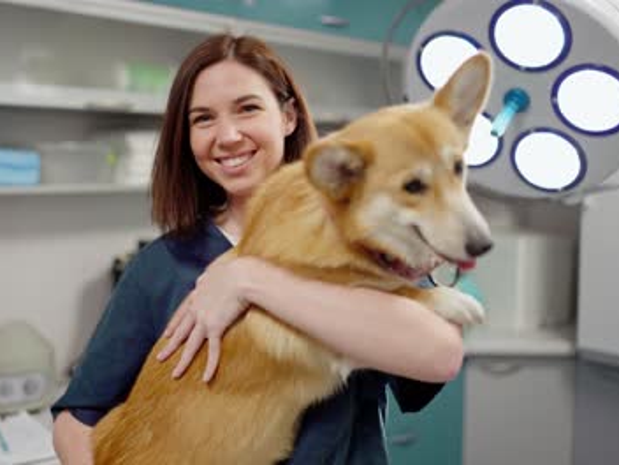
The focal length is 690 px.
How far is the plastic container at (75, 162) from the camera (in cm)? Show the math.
Edges: (40, 161), (115, 161)
Real size ≈ 23.9 cm
Size in the image = 115 - 40 = 75 px
Distance from the camera = focal length × real size / size in the image = 690 × 23.9 / 75 = 219.9 cm
